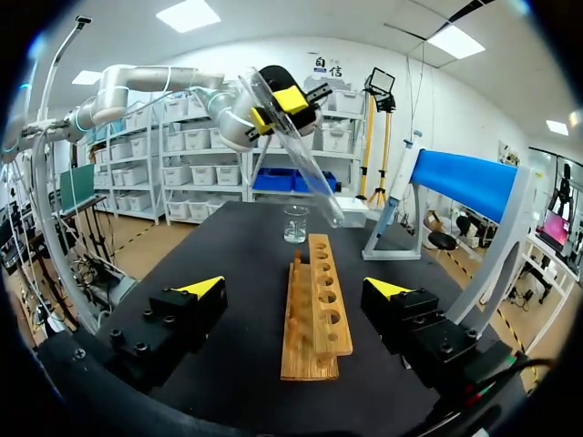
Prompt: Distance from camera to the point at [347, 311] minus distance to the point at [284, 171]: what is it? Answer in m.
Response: -2.03 m

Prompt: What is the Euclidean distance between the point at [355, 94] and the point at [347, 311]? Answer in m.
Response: 1.93 m

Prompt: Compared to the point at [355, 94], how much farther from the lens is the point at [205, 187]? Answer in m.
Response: 0.45 m

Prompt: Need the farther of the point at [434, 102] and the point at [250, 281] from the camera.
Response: the point at [434, 102]

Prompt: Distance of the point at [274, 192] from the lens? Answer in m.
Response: 1.95 m

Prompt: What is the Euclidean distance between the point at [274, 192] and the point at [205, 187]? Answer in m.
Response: 0.83 m

